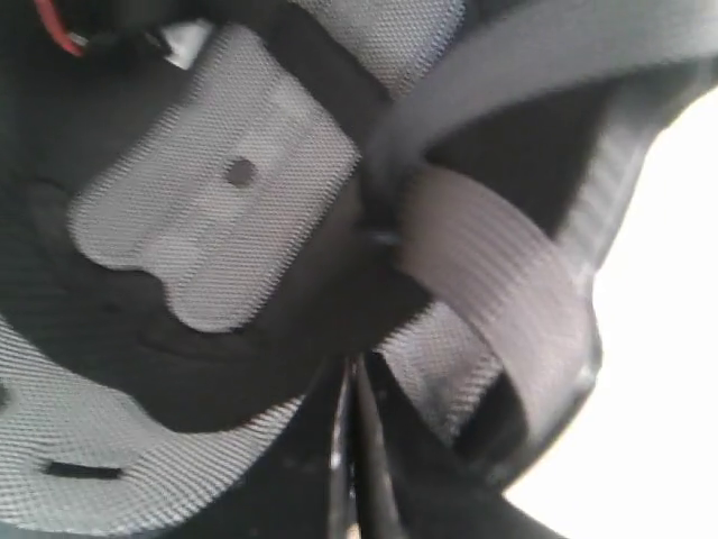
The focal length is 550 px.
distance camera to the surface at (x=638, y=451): 9.8 inches
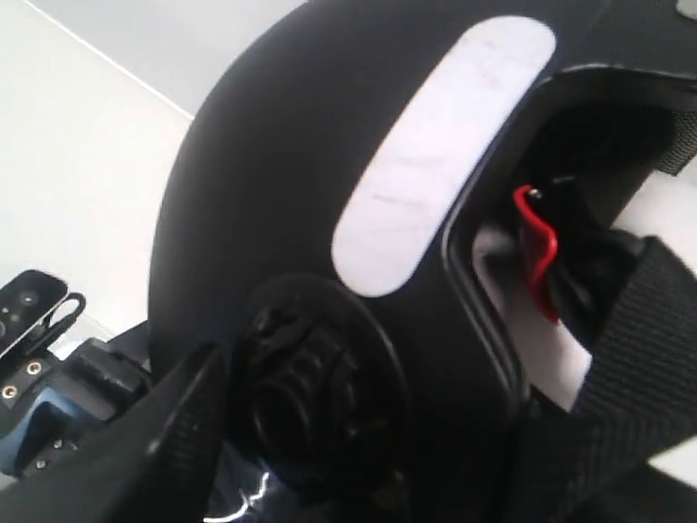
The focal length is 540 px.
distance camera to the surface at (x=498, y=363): 3.5 inches
